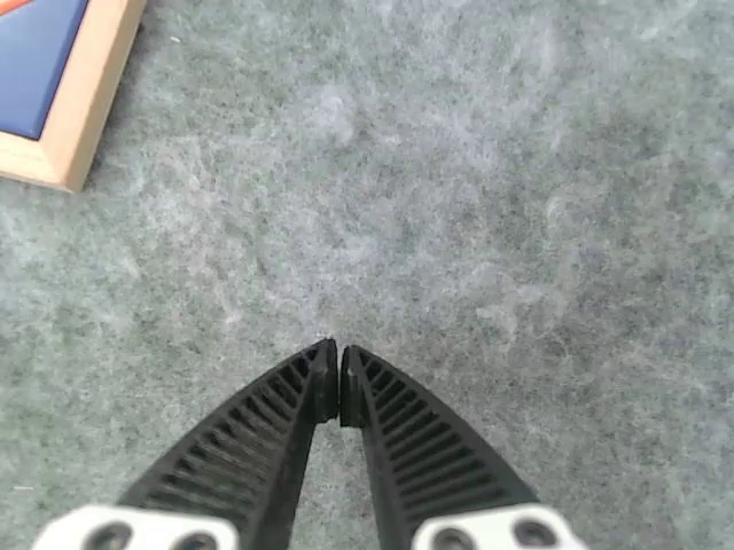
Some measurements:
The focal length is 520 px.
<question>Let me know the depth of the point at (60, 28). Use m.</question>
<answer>0.13</answer>
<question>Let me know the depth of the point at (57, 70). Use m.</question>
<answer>0.13</answer>
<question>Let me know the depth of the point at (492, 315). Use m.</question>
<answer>0.14</answer>
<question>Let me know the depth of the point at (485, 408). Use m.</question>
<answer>0.14</answer>
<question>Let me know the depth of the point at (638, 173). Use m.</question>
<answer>0.15</answer>
